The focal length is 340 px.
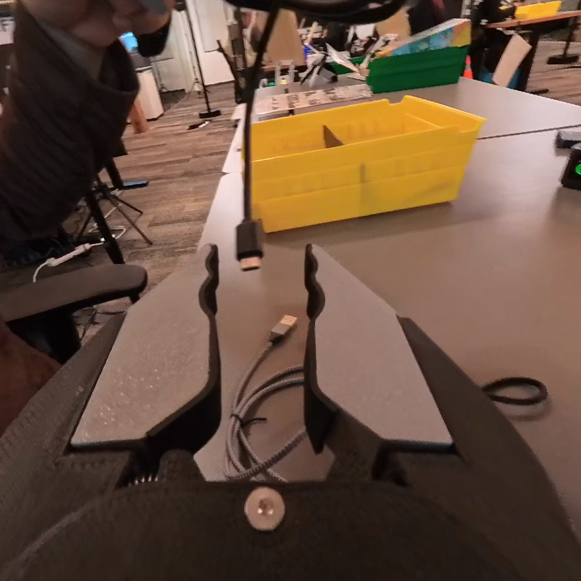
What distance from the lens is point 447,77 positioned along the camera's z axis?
3.553 ft

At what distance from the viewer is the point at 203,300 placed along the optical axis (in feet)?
0.322

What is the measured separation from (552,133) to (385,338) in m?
0.765

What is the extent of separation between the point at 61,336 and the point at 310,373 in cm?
59.5

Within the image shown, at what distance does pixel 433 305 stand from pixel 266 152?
15.57 inches

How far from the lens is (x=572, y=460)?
21.2 cm

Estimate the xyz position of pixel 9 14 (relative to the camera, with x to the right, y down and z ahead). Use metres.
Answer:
(-0.534, -0.524, 0.574)

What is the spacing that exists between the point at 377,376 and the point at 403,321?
0.078ft

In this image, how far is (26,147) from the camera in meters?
0.293

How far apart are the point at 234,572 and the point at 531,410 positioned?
0.256m

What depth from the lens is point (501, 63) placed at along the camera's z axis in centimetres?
356.7

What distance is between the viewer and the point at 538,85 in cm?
411.7

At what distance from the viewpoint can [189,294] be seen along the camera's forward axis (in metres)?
0.099

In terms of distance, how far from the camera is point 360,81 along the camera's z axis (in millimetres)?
1380

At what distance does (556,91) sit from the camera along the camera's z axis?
382.1 cm

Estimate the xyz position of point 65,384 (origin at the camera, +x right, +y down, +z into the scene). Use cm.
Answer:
(-4.9, 2.1, 7.0)

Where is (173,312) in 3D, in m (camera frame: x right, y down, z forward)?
(-0.033, 0.006, 0.092)
